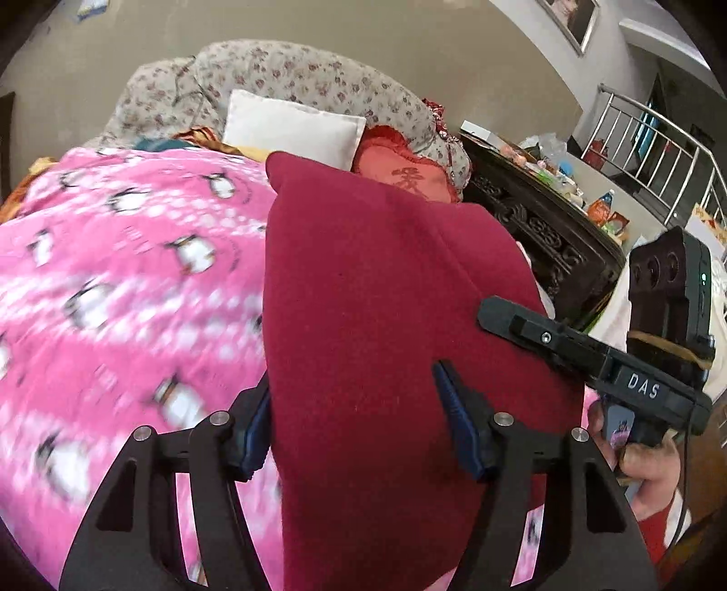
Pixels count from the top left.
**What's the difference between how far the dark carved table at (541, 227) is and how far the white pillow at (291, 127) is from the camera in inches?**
Around 12.3 inches.

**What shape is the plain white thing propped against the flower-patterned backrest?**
Roughly rectangular

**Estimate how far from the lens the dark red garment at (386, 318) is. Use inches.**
Around 4.9 inches.

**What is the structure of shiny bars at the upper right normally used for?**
Holding on and preventing falls

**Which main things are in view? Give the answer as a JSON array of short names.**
["dark red cloth", "pink penguin blanket", "white pillow", "red cushion", "floral backrest", "dark carved furniture", "metal railing", "picture frame", "black gripper", "hand"]

